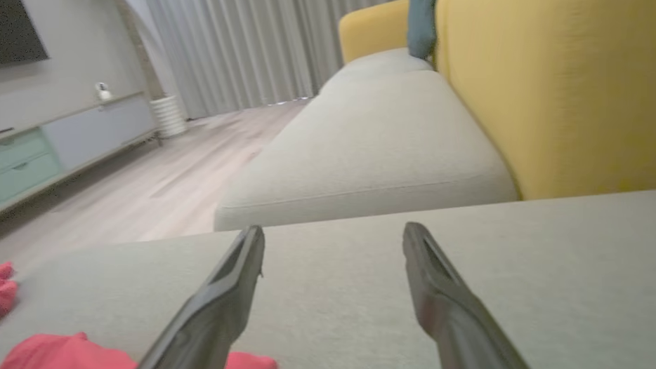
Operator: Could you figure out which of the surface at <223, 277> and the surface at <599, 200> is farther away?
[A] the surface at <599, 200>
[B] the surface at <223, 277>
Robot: A
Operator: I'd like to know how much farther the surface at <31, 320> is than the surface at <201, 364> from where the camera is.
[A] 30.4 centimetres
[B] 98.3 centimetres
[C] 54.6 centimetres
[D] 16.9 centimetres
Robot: A
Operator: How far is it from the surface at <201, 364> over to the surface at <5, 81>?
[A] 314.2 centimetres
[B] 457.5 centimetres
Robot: A
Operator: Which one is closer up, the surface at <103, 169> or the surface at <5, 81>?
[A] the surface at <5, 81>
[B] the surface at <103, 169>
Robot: A
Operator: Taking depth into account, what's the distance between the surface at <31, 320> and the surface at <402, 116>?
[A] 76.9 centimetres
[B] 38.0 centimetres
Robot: A
